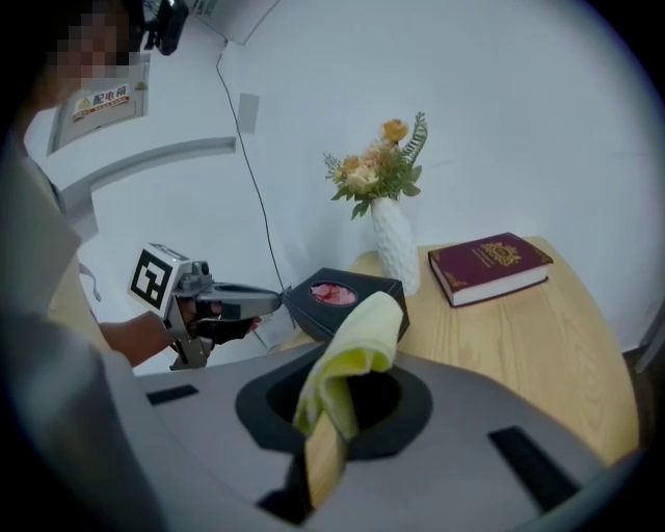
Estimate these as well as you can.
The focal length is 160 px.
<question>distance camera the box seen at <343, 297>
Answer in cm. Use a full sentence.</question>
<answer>Seen from the camera, the box seen at <343, 297> lies at a depth of 24.0 cm.</answer>
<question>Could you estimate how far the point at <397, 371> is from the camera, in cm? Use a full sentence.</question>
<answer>The depth of the point at <397, 371> is 6.7 cm.</answer>
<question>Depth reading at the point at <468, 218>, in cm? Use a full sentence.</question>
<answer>From the viewpoint of this photo, the point at <468, 218> is 35.5 cm away.</answer>
